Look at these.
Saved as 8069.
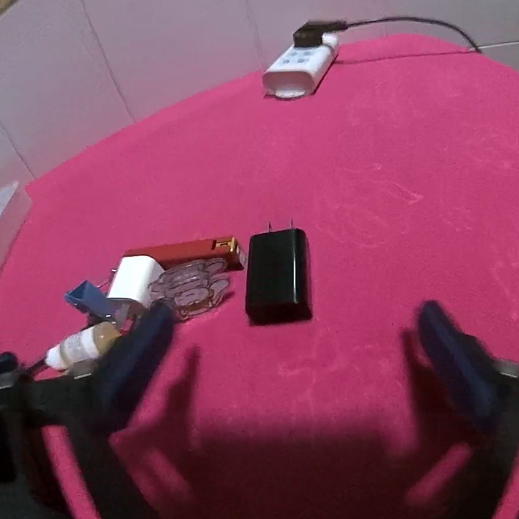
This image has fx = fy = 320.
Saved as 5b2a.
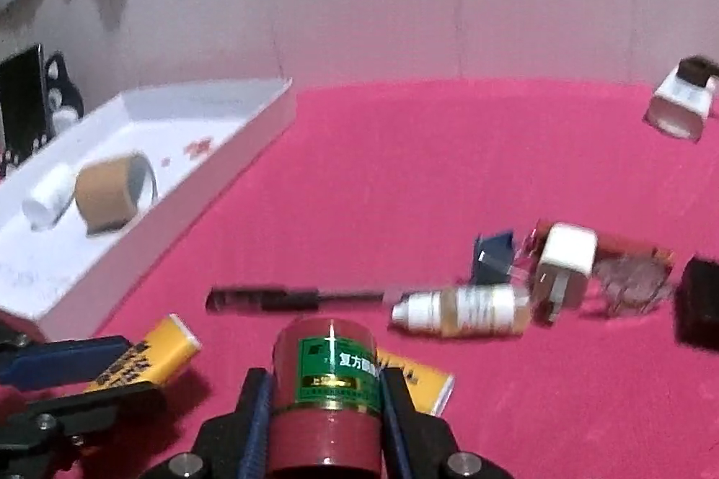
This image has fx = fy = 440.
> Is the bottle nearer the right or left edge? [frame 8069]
left
